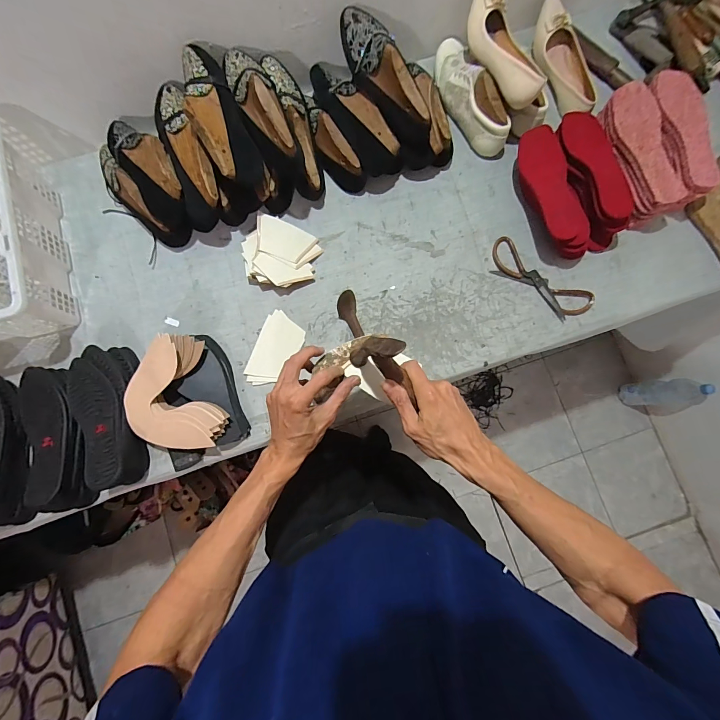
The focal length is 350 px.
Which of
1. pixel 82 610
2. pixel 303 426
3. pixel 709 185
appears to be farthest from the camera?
pixel 82 610

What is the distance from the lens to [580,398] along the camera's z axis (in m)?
1.39

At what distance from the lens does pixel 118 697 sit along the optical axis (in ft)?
0.85

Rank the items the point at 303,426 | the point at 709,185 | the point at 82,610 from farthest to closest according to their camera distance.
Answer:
the point at 82,610 → the point at 709,185 → the point at 303,426

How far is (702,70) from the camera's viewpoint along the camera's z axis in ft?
2.38

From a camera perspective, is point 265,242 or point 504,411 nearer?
point 265,242

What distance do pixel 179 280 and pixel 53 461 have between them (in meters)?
0.37

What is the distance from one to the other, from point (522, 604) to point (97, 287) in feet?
2.75

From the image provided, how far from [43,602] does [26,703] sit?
0.746 ft

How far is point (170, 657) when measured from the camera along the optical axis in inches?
12.66

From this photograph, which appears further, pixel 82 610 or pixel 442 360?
pixel 82 610

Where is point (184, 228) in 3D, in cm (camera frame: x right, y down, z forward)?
(-34.1, -25.6, 68.8)

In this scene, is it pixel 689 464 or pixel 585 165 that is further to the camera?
pixel 689 464

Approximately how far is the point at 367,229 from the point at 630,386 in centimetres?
122.4

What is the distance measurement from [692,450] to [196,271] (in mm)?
1615

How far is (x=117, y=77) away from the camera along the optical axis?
66.1cm

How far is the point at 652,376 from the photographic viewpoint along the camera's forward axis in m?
1.23

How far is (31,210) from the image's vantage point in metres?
0.61

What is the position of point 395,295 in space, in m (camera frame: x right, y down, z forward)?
(0.071, -0.127, 0.703)

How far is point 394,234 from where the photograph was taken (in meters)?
0.72

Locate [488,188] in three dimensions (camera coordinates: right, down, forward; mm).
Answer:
(266, -354, 732)

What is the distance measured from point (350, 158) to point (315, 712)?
0.74 meters

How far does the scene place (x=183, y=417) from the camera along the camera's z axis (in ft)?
1.97
